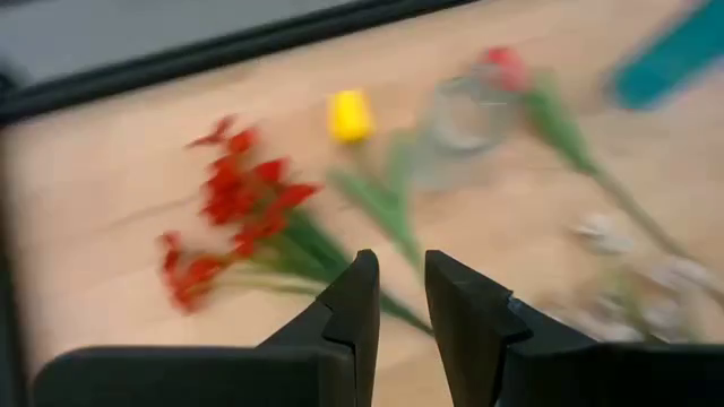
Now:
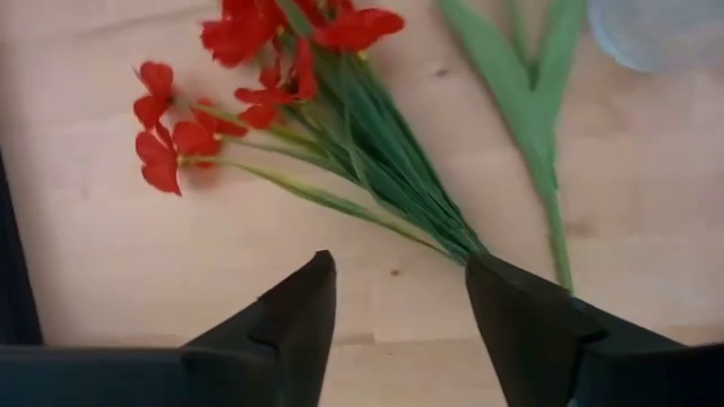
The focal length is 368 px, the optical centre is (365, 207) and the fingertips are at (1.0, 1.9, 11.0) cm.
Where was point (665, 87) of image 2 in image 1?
[453, 196]
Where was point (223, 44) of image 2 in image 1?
[225, 213]
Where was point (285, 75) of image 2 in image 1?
[262, 223]
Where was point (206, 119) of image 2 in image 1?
[206, 260]
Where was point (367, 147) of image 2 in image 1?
[316, 254]
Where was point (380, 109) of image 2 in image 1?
[314, 231]
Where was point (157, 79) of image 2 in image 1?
[171, 242]
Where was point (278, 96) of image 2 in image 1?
[257, 236]
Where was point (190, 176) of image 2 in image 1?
[194, 302]
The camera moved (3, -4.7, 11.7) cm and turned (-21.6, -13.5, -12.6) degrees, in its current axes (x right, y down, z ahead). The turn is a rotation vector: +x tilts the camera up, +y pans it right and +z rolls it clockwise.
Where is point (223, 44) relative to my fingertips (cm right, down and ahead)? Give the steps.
Same point in image 1: (225, 213)
Lens distortion: small
With the camera's turn undone = (225, 213) rotated by (21.6, 13.5, 12.6) degrees = (329, 50)
Disparity in x = 329 - 223 = 106 px
Pixels from centre = 329 - 365 = -36 px
Depth = (focal length * move right - pixels from centre * move ahead) / disparity = (368 * 3 - (-36) * 11.7) / 106 = (1104 - (-421.2)) / 106 = 1525.2 / 106 = 14.4 cm
Right of the camera = (x - centre x) * depth / focal length = (223 - 365) * 14.4 / 368 = -5.6 cm
Down from the camera = (y - centre y) * depth / focal length = (44 - 207) * 14.4 / 368 = -6.4 cm
From the fingertips = (right, down, depth) - fingertips = (-5.6, -6.4, 14.4) - (1.0, 1.9, 11.0) = (-6.6, -8.3, 3.4) cm
Between the fingers? no
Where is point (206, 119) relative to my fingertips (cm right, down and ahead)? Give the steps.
Same point in image 1: (206, 260)
Lens distortion: small
With the camera's turn undone = (206, 260) rotated by (21.6, 13.5, 12.6) degrees = (306, 95)
Disparity in x = 306 - 206 = 100 px
Pixels from centre = 306 - 365 = -59 px
Depth = (focal length * move right - pixels from centre * move ahead) / disparity = (368 * 3 - (-59) * 11.7) / 100 = (1104 - (-690.3)) / 100 = 1794.3 / 100 = 17.9 cm
Right of the camera = (x - centre x) * depth / focal length = (206 - 365) * 17.9 / 368 = -7.7 cm
Down from the camera = (y - centre y) * depth / focal length = (119 - 207) * 17.9 / 368 = -4.3 cm
From the fingertips = (right, down, depth) - fingertips = (-7.7, -4.3, 17.9) - (1.0, 1.9, 11.0) = (-8.7, -6.2, 6.9) cm
Between the fingers? no
